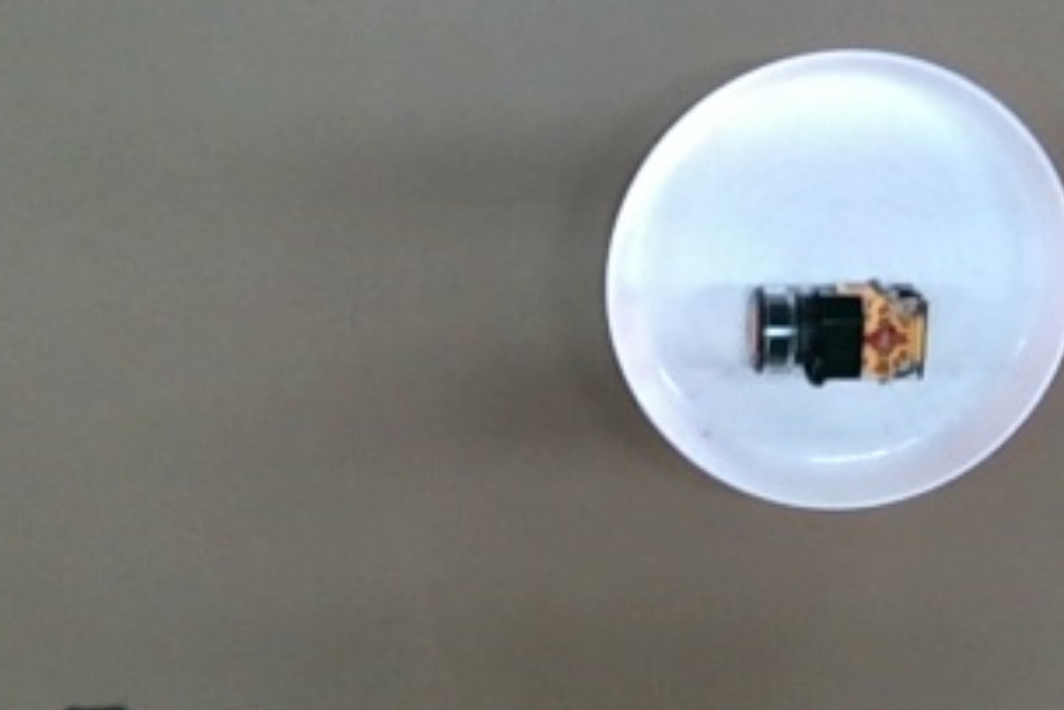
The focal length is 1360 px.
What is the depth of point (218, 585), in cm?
58.1
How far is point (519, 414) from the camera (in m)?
0.564
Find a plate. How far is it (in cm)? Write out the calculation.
Position in the image: (827, 166)
Opposite edges: (841, 54), (841, 508)
Size in pixels = 508 - 54 = 454 px
True size ~ 18.4 cm
Depth = focal length * true size / size in pixels = 1360 * 18.4 / 454 = 55.1 cm
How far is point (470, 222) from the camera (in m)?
0.545
